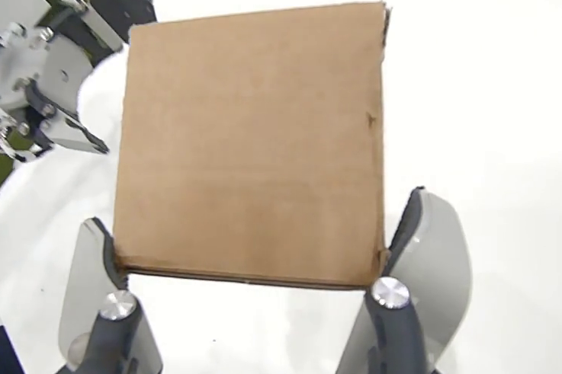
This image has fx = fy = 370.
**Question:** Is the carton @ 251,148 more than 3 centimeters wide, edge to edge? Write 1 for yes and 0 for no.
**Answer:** 1

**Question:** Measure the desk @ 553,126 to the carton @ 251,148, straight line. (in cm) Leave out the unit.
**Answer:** 25.8

